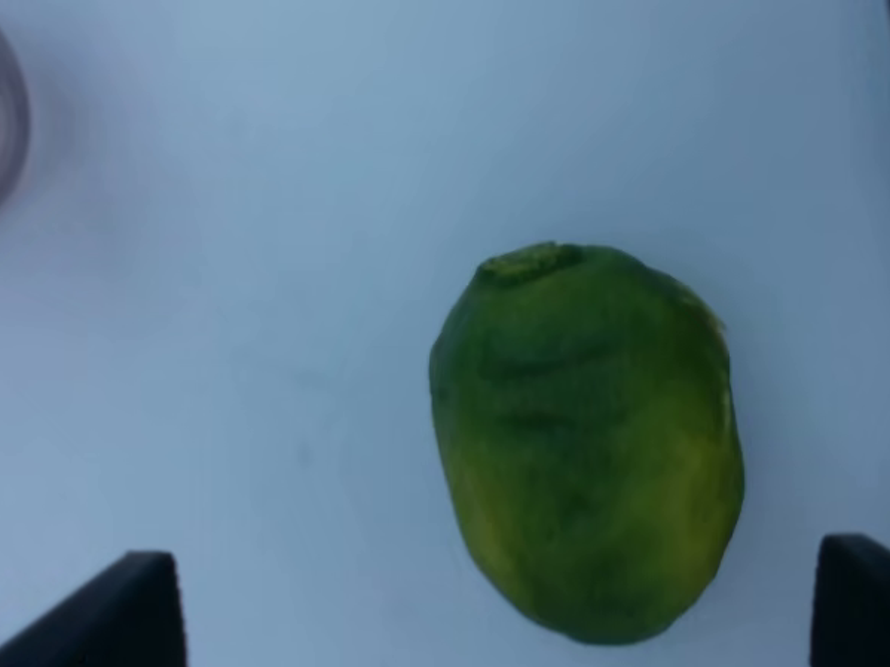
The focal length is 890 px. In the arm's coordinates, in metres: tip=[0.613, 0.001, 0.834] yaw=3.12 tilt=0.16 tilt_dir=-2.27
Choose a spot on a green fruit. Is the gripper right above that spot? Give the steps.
Green fruit: pixel (586, 446)
Where the gripper would land: (449, 400)
Offset right in the image ≈ 0.028 m
Offset up in the image ≈ -0.006 m
Image right, in the arm's axes = (cos(yaw), sin(yaw)) = (cos(3.12), sin(3.12)) = (-1.000, 0.022)
Image up, in the arm's axes = (-sin(yaw), cos(yaw)) = (-0.022, -1.000)
Move = offset right × image right + offset up × image up = 0.028 × (-1.000, 0.022) + (-0.006) × (-0.022, -1.000) = (-0.028, 0.007) m
Target = tip + move = (0.613, 0.001) + (-0.028, 0.007) = (0.585, 0.008) m
Length of the move = √((-0.028)² + 0.007²) = 0.029 m
Lined up (within 0.02 m)? 0.029 ≥ 0.02, so no
